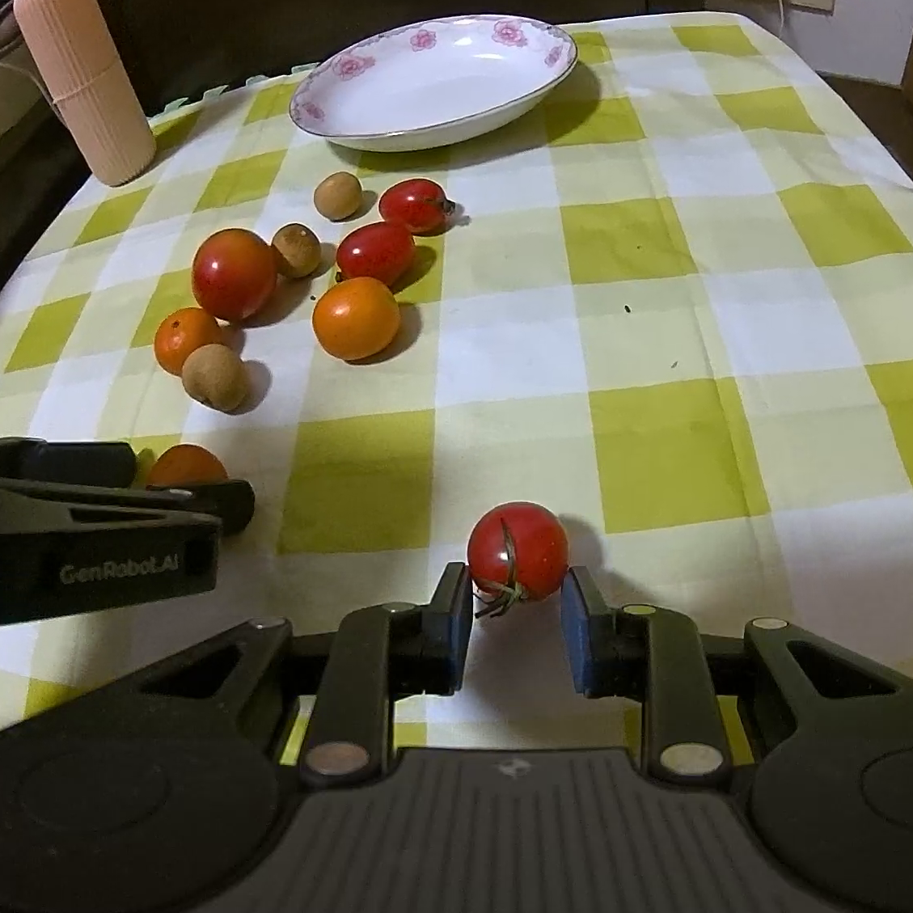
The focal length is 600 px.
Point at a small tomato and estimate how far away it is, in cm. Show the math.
Location: (518, 551)
Endpoints: (506, 503), (529, 601)
Size in pixels = sqrt((529 - 506)^2 + (601 - 503)^2) = 101 px
Physical size ≈ 2.5 cm
Depth = focal length * physical size / size in pixels = 600 * 2.5 / 101 = 14.9 cm
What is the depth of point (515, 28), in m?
0.352
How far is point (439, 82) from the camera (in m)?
0.358
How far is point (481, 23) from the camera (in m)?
0.361
